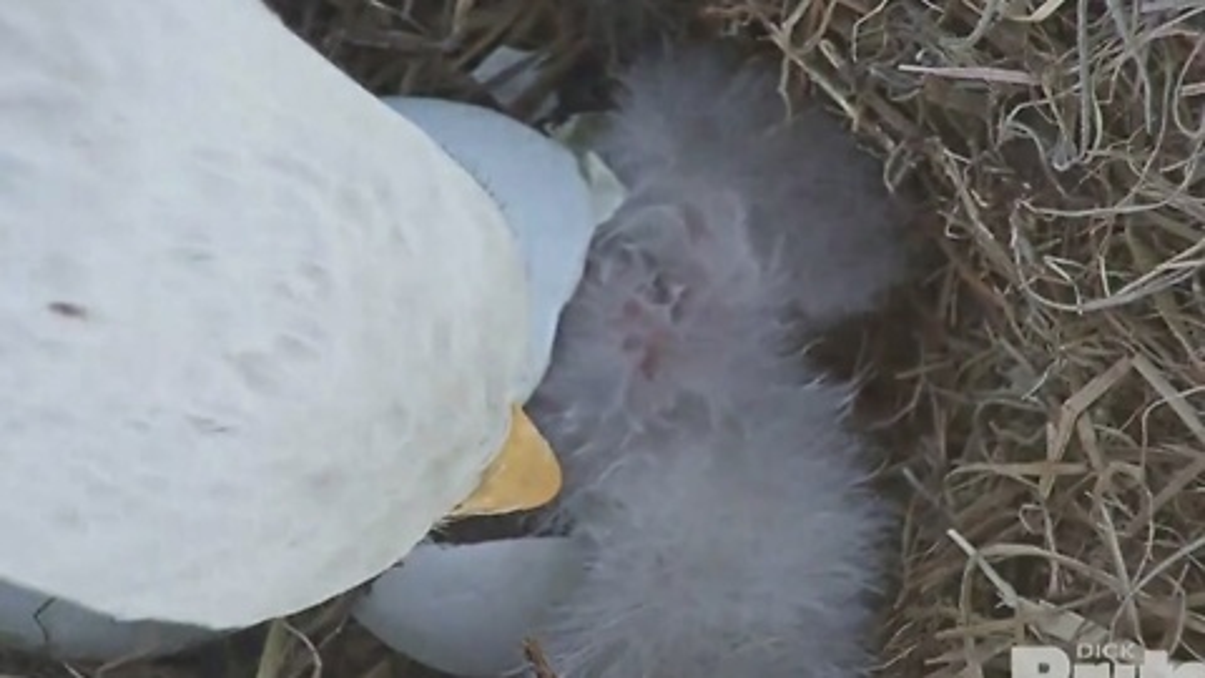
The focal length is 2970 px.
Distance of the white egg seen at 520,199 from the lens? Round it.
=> 66 centimetres
